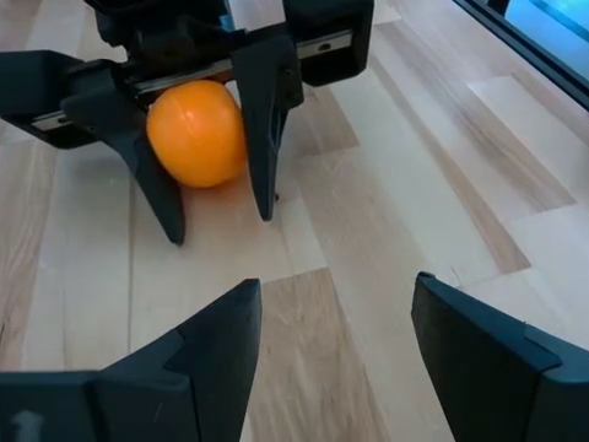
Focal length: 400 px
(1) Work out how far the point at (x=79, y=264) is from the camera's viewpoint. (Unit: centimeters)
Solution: 20 cm
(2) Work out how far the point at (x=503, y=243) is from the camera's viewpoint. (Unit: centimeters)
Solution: 19 cm
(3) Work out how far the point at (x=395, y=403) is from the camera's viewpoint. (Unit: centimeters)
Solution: 15 cm
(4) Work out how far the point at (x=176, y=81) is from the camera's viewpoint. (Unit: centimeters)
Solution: 20 cm
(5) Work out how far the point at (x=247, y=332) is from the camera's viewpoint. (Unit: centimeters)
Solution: 9 cm
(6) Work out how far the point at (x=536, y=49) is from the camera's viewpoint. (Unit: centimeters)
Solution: 29 cm
